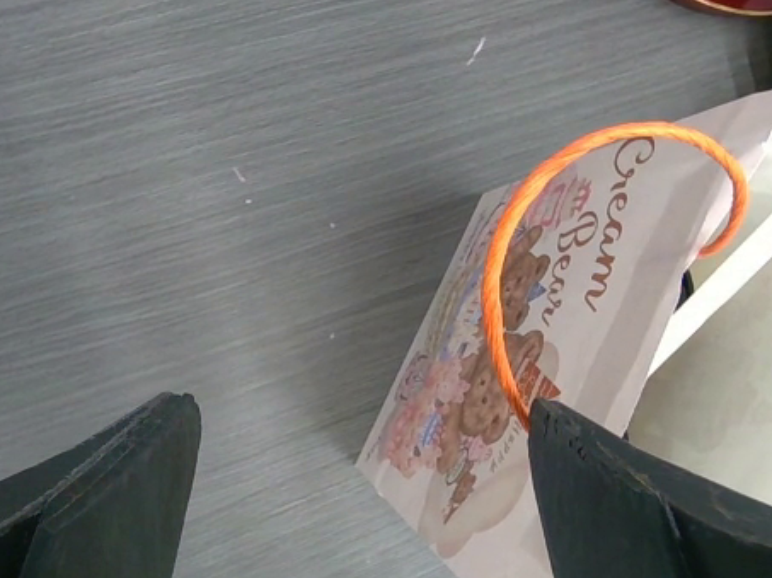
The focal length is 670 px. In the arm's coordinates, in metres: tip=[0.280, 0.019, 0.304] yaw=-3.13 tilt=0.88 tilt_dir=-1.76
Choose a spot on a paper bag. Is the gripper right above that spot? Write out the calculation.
Paper bag: pixel (600, 254)
Going straight down, the gripper lands at: (258, 348)
Error right in the picture ≈ 0.131 m
Error up in the picture ≈ 0.046 m
Picture right, in the arm's axes = (cos(yaw), sin(yaw)) = (cos(-3.13), sin(-3.13)) = (-1.000, -0.012)
Picture up, in the arm's axes = (-sin(yaw), cos(yaw)) = (0.012, -1.000)
Move = error right × picture right + error up × picture up = 0.131 × (-1.000, -0.012) + 0.046 × (0.012, -1.000) = (-0.130, -0.048) m
New position = tip + move = (0.280, 0.019) + (-0.130, -0.048) = (0.150, -0.029) m
Length of the move = √((-0.130)² + (-0.048)²) = 0.139 m
Lined up (within 0.02 m)? 0.139 ≥ 0.02, so no
